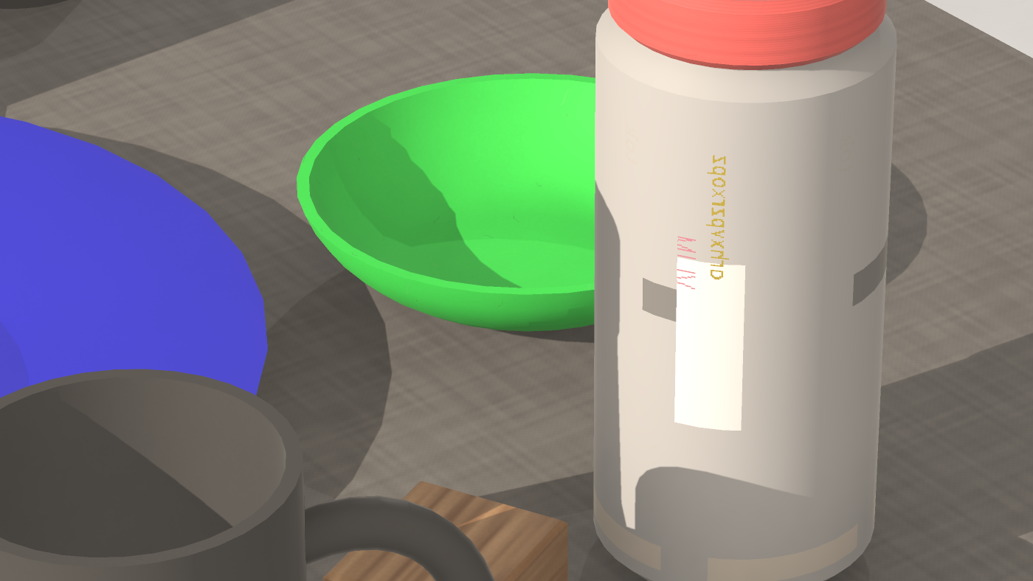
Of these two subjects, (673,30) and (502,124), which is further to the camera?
(502,124)

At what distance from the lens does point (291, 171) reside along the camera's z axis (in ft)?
3.343

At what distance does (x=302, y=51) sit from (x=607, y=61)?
0.954 feet

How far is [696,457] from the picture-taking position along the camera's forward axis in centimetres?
82.5

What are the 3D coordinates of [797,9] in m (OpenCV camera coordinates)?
(0.055, -0.055, 0.776)

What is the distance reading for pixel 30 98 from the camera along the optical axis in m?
1.055

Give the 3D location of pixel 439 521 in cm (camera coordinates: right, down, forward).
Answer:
(-1.4, 4.3, 73.3)

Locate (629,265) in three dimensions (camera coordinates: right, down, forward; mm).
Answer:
(23, -5, 813)

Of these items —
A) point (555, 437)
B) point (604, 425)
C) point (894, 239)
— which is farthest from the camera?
point (894, 239)

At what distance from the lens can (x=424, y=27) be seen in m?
1.091

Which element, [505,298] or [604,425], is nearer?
[604,425]

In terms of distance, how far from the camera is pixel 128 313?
934 mm

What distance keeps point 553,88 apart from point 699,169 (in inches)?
8.58

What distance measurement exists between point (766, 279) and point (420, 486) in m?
0.087

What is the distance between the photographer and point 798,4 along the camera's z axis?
2.547ft

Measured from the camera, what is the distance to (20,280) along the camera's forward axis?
0.956m

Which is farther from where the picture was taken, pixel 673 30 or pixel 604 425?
pixel 604 425

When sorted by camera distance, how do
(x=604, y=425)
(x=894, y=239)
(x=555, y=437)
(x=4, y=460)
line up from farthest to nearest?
(x=894, y=239)
(x=555, y=437)
(x=604, y=425)
(x=4, y=460)

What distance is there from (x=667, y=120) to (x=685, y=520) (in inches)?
3.68

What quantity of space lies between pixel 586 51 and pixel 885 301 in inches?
6.04

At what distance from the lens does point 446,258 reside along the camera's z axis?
0.971 m

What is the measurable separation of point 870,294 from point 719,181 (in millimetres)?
49

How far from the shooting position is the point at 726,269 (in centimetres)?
80.1
